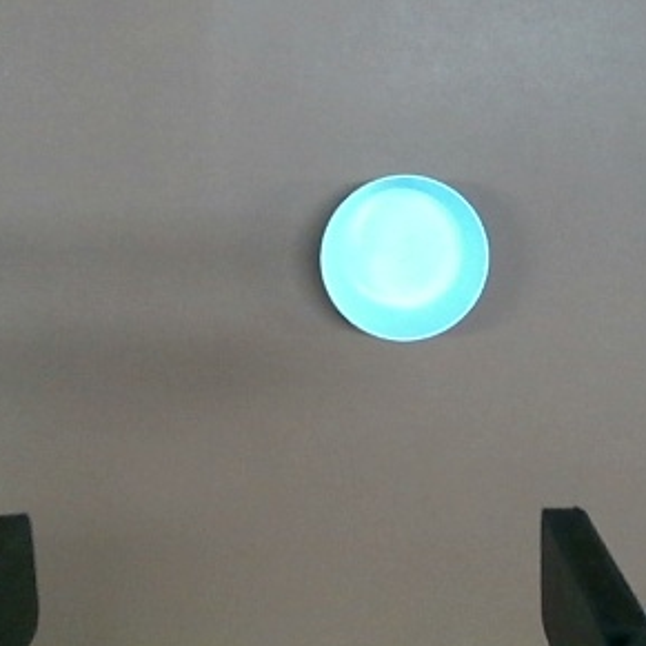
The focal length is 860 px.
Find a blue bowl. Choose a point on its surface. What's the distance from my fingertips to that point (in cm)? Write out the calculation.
Where the fingertips would meet: at (288, 524), depth ≈ 16.4 cm
Blue bowl: at (405, 256), depth ≈ 65.4 cm
Forward = object depth − fingertip depth = 65.4 − 16.4 = 49.0 cm
Right of the fingertips ≈ 5.6 cm
Down from the fingertips ≈ -2.6 cm
Straight-line distance = √(forward² + right² + down²) = √(49.0² + 5.6² + (-2.6)²) = 49.4 cm
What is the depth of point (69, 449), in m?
0.68
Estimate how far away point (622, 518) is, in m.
0.69
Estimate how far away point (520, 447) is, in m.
0.68
